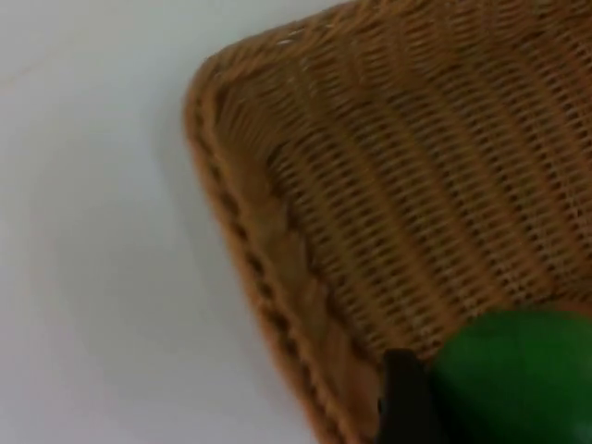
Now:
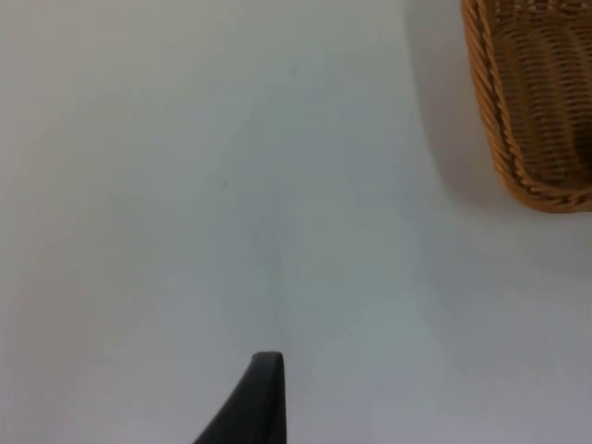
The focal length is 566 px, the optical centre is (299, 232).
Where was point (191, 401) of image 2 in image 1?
out of view
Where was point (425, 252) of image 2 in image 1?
out of view
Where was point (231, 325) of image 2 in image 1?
out of view
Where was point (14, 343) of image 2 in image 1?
out of view
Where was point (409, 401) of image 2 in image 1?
out of view
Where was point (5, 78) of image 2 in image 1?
out of view
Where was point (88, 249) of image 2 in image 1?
out of view
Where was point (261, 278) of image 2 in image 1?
out of view
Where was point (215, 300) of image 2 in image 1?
out of view
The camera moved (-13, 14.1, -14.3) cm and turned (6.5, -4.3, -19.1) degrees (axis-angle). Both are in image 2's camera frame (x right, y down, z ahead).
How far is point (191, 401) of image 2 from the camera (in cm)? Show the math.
Same point in image 1: out of view, so can't triangulate
Estimated depth ≈ 35.4 cm
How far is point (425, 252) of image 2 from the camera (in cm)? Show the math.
Same point in image 1: out of view, so can't triangulate
Estimated depth ≈ 39.2 cm
